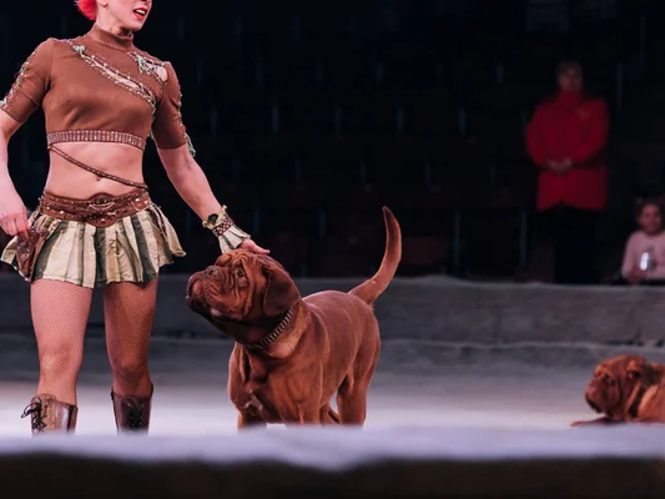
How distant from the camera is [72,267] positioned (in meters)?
7.71

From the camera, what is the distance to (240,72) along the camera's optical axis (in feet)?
76.3

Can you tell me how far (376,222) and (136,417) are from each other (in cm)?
1319

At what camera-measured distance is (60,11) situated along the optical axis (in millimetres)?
24829

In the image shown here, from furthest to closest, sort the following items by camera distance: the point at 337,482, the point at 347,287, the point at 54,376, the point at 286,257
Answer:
the point at 286,257 → the point at 347,287 → the point at 54,376 → the point at 337,482

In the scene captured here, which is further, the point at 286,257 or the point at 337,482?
the point at 286,257

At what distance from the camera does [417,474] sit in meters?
2.12

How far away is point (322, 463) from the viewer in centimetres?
213

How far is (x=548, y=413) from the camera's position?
12787 millimetres

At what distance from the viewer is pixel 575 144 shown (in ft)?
62.4

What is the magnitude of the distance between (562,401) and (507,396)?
470 mm

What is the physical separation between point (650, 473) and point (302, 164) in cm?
2012

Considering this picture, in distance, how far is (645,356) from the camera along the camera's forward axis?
55.8ft

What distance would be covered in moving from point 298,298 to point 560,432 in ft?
19.7

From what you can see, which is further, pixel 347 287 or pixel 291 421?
pixel 347 287

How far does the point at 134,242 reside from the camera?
309 inches

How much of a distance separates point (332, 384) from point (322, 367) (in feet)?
0.82

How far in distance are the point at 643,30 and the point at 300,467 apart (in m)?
19.8

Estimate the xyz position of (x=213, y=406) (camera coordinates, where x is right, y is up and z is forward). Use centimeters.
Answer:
(-52, -69, 1309)

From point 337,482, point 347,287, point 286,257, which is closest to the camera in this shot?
point 337,482

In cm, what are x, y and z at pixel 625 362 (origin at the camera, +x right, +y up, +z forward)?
(114, -44, 1147)

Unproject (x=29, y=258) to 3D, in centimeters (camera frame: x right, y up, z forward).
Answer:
(-79, -2, 770)
